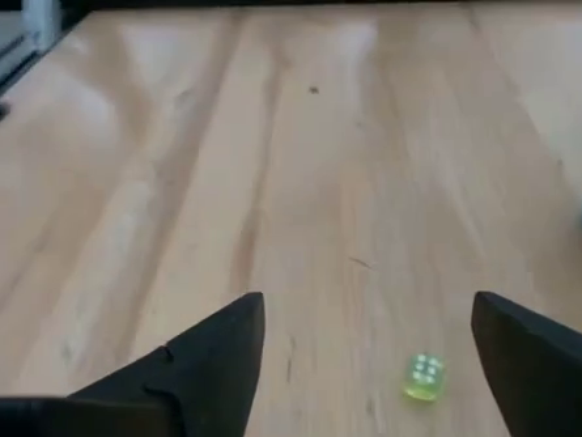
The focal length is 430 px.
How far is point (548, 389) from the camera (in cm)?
7.6
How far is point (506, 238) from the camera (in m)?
0.229
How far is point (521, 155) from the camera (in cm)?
27.8
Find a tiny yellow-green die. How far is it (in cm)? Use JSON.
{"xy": [424, 377], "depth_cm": 17.2}
